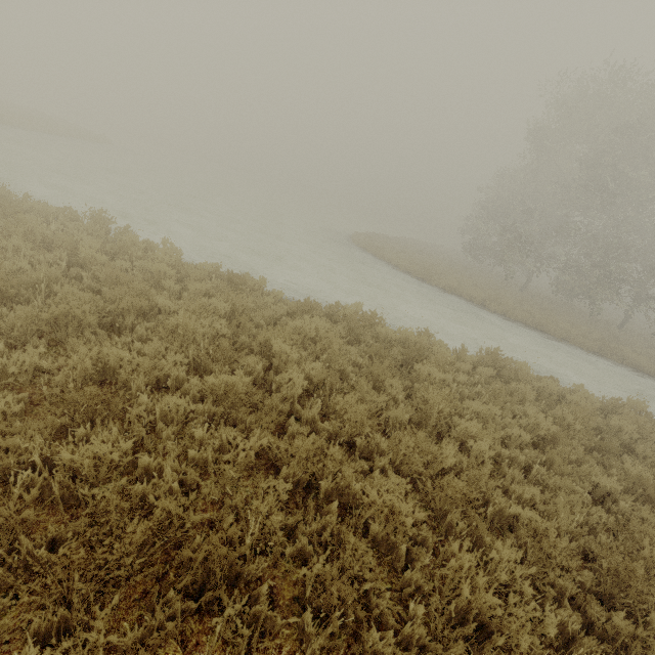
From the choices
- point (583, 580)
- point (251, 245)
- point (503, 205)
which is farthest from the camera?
point (503, 205)

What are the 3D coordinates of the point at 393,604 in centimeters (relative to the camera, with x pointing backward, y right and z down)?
(-320, 65, 271)

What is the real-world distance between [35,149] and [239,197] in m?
15.2

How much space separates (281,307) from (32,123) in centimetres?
3203

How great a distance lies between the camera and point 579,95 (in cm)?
2294

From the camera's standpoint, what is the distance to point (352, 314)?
9.07 metres

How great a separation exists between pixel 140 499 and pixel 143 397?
136cm

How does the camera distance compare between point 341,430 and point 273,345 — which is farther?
point 273,345

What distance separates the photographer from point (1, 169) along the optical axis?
14.0 m

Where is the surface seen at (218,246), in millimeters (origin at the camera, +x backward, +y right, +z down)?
(-13914, -4631, -3457)

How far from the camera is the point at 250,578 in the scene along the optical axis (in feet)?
9.89

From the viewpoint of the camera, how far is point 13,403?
3498 mm

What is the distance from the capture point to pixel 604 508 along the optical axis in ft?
18.1

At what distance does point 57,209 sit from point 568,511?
13.3 metres

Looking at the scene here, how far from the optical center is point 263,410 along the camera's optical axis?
4598 millimetres

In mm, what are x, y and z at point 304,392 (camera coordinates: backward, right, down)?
(-5688, -400, 1129)

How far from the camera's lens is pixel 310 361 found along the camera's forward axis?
648 centimetres

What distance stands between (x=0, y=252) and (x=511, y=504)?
961 centimetres

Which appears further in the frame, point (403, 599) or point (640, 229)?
point (640, 229)

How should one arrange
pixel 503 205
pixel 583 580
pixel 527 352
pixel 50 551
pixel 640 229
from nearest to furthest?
pixel 50 551 → pixel 583 580 → pixel 527 352 → pixel 640 229 → pixel 503 205

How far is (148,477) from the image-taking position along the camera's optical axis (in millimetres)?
3545
